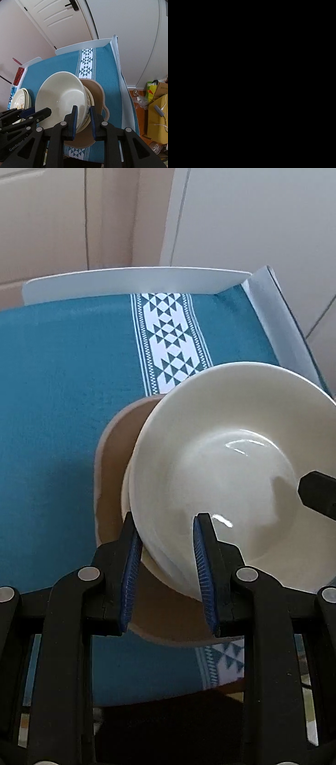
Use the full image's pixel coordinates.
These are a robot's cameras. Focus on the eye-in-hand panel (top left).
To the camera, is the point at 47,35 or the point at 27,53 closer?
the point at 27,53

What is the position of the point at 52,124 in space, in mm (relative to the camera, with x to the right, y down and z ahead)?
(-63, 82, 136)

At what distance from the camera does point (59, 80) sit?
0.494 ft

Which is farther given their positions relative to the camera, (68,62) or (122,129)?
(68,62)

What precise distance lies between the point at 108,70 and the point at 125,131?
194 millimetres

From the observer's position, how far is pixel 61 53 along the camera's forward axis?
1.111ft

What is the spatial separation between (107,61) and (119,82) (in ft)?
0.272

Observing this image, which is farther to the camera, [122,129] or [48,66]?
[48,66]

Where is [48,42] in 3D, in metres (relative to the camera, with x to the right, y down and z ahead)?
(-0.646, -0.766, 1.188)

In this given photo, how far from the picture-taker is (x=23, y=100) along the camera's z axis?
265mm

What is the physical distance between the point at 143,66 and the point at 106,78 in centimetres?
49.0

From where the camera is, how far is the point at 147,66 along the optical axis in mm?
451

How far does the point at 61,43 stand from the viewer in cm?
125.6

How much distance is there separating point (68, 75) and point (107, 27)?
1.148 ft

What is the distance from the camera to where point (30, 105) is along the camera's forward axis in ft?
0.800

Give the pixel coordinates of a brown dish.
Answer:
[95, 93]

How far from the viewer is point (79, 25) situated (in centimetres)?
91.1

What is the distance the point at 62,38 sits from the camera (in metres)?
1.153
